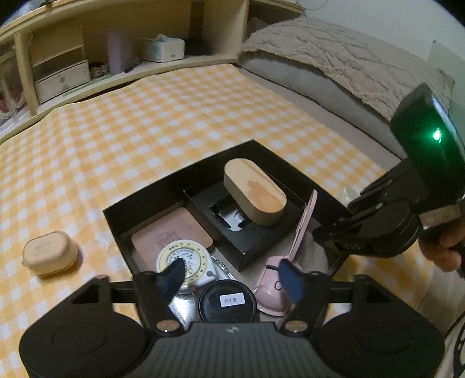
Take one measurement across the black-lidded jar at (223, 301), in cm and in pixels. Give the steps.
True size ~ 4.6 cm
Opposite edges: (198, 301), (256, 301)
Apparent size = 256 - 198 = 58 px
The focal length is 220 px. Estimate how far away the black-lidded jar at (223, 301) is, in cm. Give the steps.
Depth = focal length * true size / apparent size = 220 * 4.6 / 58 = 17.4 cm
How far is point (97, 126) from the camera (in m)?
0.34
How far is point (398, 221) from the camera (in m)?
0.11
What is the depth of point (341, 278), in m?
0.21
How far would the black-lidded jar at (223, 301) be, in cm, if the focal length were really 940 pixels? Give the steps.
Depth = focal length * true size / apparent size = 940 * 4.6 / 58 = 74.6 cm
